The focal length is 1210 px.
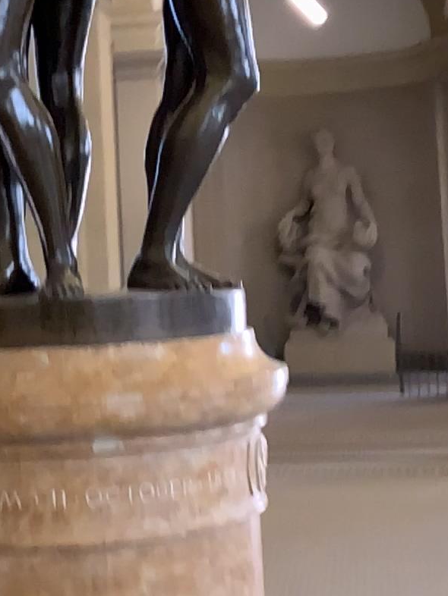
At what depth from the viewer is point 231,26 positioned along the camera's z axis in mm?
1514

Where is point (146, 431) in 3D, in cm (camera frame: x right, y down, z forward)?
(-9, 15, 142)

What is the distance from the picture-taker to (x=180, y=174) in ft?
5.09

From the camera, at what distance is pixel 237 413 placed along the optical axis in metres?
1.49

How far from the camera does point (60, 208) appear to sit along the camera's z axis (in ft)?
4.88

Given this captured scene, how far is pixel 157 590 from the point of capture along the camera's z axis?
144 cm

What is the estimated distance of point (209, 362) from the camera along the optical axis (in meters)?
1.45

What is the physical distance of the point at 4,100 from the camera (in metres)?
1.44

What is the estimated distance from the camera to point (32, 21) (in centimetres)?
169

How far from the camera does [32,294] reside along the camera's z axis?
1.47 m
